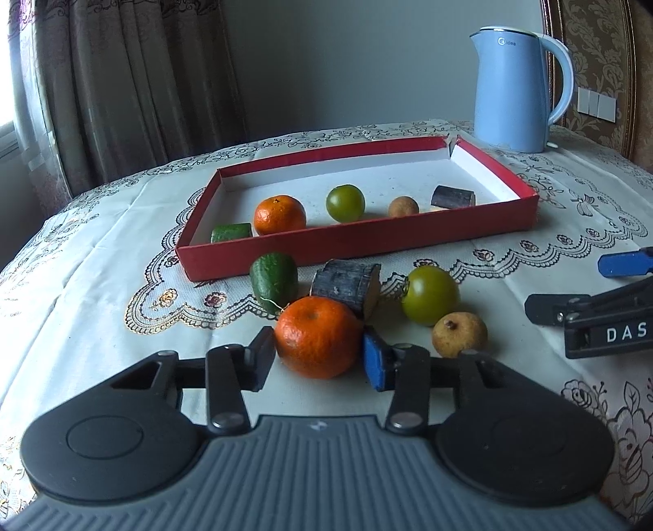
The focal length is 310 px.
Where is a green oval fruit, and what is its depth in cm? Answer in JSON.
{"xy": [273, 273], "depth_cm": 19.1}
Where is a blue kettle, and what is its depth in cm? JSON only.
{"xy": [513, 117], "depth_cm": 40.7}
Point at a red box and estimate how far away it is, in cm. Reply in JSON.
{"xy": [377, 166], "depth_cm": 37.5}
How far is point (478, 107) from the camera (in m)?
0.464
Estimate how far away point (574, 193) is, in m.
0.279
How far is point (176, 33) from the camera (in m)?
0.824
